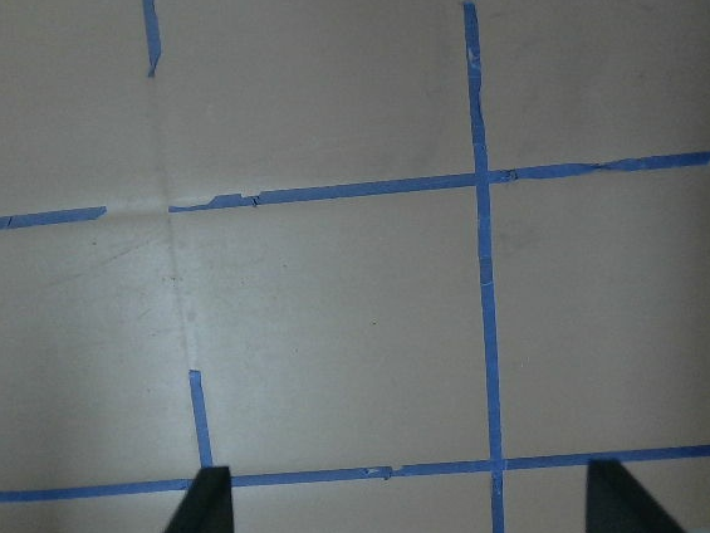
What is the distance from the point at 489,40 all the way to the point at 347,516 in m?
0.408

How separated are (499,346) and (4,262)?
1.364ft

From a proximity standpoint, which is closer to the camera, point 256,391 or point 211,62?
point 211,62

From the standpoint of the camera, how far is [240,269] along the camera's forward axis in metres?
0.479

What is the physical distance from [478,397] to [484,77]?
257 millimetres

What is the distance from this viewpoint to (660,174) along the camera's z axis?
0.450 m

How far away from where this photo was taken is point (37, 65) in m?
0.462

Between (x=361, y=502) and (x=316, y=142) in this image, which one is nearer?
(x=316, y=142)

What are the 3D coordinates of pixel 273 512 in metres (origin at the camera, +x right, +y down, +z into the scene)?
(-0.071, 0.215, 0.511)

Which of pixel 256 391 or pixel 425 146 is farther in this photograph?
pixel 256 391

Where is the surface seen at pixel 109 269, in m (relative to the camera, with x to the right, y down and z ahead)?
(-0.202, 0.003, 0.485)

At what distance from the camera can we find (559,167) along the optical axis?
0.454 m

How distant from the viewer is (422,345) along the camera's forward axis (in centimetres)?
48.1

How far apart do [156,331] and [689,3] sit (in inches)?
19.24

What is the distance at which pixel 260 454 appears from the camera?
19.81 inches

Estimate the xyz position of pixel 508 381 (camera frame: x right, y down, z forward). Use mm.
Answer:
(127, 95, 482)

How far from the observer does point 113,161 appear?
1.545ft

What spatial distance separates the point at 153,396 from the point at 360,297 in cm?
19.6

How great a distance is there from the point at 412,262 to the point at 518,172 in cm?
10.8

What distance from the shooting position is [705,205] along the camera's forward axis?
1.483 feet

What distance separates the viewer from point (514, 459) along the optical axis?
19.37 inches
